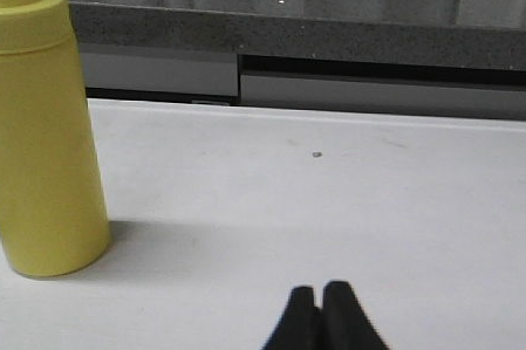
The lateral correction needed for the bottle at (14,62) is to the left.
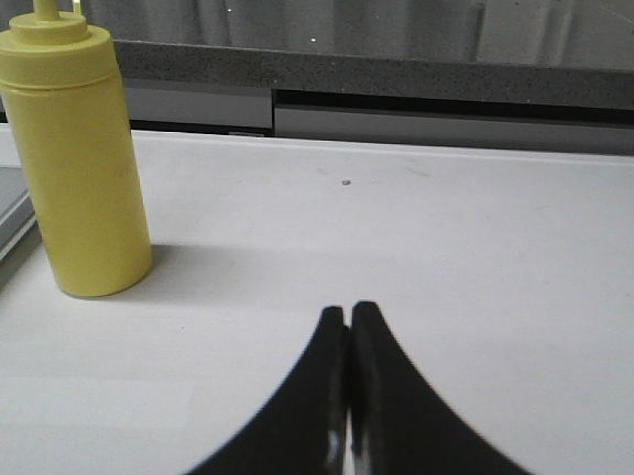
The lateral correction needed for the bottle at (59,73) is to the left.
